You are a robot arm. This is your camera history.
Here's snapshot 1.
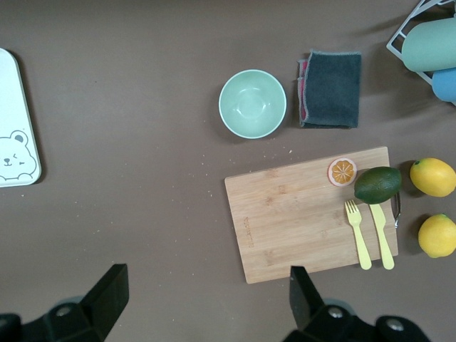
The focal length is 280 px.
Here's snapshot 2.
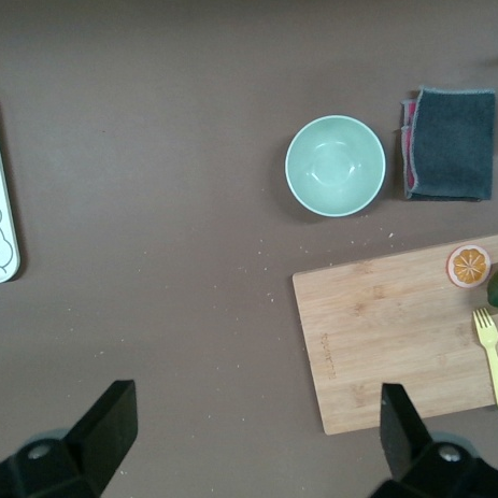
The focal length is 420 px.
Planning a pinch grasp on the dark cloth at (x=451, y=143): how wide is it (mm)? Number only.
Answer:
120
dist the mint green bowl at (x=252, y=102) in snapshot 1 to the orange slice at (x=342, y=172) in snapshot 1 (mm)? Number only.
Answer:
222
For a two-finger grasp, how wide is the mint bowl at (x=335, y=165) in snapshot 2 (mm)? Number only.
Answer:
120
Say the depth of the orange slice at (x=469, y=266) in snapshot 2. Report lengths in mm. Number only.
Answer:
546
